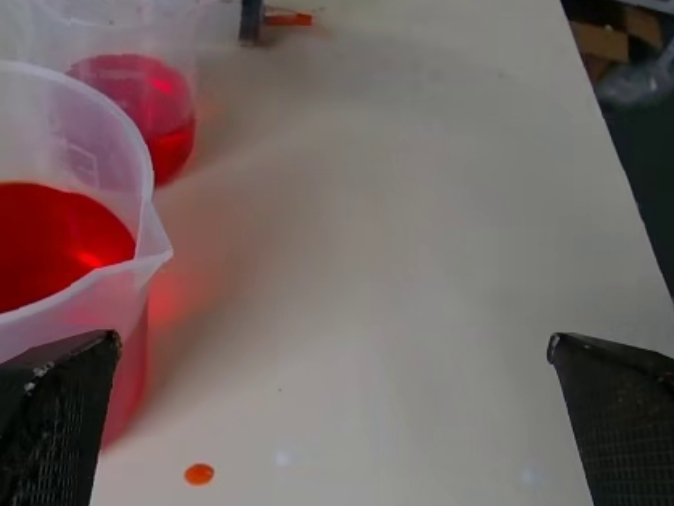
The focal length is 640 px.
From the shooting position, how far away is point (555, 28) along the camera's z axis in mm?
485

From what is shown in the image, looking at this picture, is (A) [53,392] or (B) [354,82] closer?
(A) [53,392]

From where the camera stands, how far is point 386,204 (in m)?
0.331

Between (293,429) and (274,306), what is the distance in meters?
0.058

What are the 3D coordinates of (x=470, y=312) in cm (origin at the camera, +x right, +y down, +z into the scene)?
(6.1, 2.8, 29.8)

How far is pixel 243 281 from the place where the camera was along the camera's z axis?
28.1cm

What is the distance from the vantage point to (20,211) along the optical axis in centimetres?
21.7

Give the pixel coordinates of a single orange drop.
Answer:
(197, 476)

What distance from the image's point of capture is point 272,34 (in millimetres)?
405

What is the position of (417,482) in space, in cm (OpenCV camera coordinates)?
(3.1, 8.8, 23.9)

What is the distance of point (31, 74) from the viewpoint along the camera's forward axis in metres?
0.187

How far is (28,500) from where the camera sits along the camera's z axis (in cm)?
6.3

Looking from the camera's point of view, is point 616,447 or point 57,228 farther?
point 57,228

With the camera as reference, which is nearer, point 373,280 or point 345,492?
point 345,492

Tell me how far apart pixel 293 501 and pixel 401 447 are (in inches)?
1.93

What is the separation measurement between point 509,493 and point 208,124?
0.233 meters

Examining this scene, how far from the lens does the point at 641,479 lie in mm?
80

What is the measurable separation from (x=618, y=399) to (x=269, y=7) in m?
0.390
